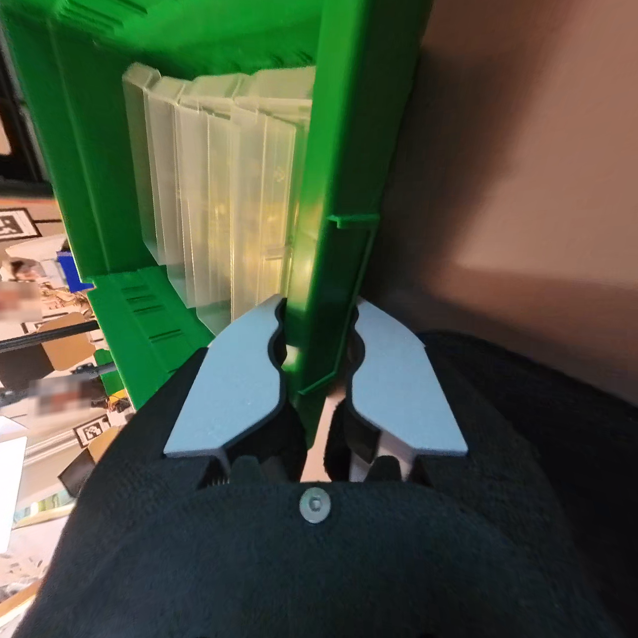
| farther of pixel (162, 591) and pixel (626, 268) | pixel (626, 268) |
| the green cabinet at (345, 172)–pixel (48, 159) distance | 291 mm |
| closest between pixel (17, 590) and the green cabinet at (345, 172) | the green cabinet at (345, 172) |
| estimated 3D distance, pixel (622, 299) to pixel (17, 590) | 6670 mm |
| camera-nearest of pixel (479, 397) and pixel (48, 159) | pixel (479, 397) |
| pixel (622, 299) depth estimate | 76 mm |
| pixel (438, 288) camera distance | 114 mm |
